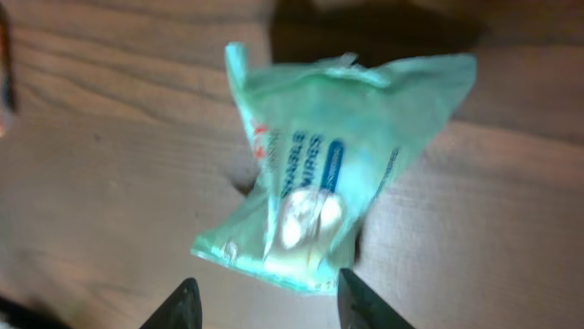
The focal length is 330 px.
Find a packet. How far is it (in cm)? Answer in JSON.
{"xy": [344, 120], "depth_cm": 10.7}
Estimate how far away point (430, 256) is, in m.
0.151
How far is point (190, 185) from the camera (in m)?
0.195
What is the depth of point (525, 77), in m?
0.101
